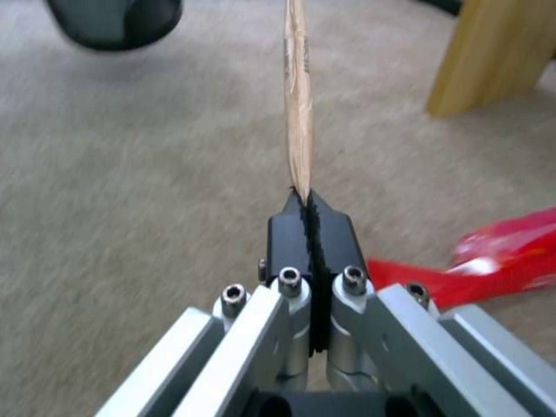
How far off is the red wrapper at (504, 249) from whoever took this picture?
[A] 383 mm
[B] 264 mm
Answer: [B]
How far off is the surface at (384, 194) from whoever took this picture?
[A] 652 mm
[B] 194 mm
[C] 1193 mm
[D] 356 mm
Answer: [D]
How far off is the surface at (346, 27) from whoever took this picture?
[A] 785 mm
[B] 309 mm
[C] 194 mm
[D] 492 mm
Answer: [A]
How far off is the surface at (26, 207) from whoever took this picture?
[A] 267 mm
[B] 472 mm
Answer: [A]
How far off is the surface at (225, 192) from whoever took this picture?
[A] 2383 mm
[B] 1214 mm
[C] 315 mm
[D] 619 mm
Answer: [C]
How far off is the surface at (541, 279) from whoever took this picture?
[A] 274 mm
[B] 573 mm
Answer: [A]
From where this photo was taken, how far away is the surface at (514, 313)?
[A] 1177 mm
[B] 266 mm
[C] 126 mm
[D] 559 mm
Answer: [B]
